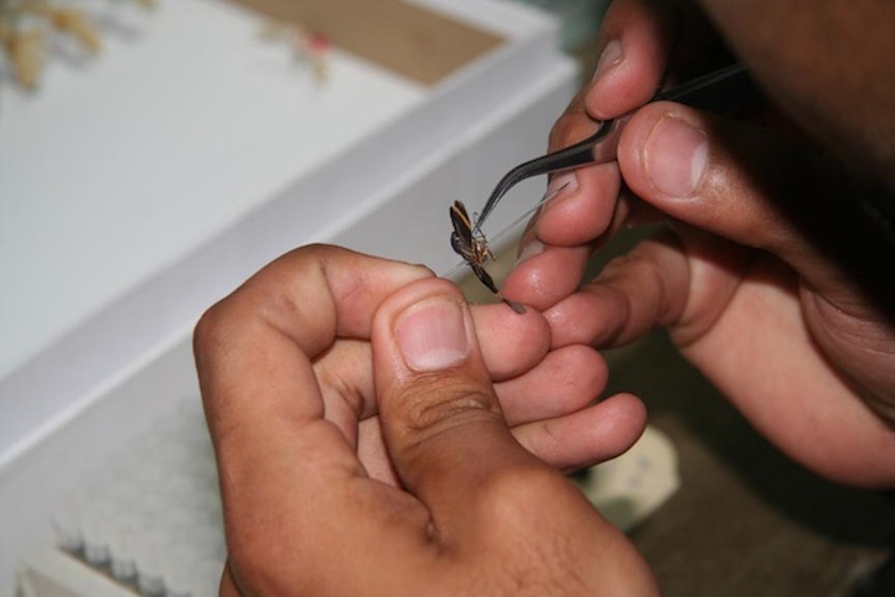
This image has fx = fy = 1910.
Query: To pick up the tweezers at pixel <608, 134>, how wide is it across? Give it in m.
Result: 0.009
